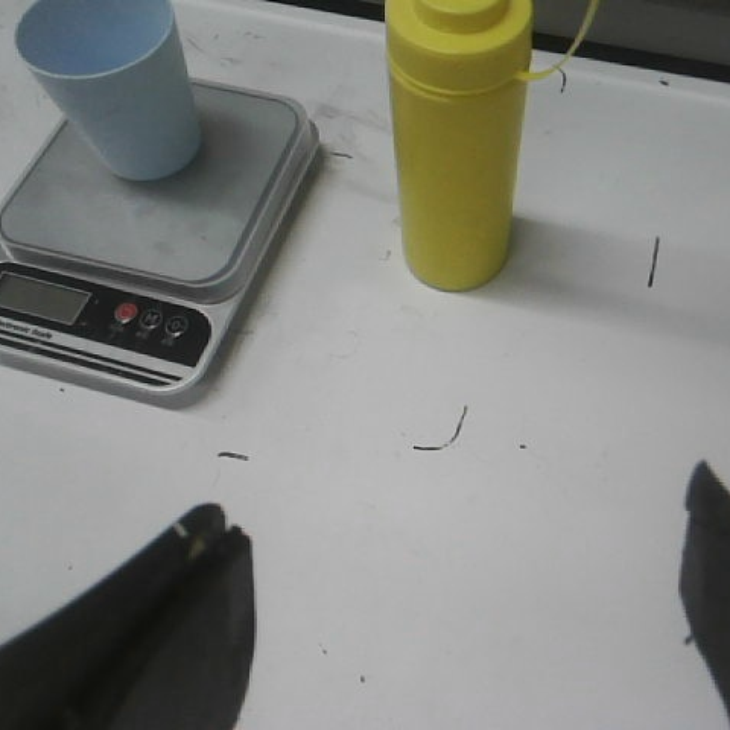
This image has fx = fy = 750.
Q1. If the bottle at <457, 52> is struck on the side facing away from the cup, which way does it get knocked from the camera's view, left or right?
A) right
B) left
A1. B)

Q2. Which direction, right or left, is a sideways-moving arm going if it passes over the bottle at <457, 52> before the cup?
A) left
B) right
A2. A)

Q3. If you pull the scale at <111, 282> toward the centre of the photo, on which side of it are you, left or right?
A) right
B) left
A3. A)

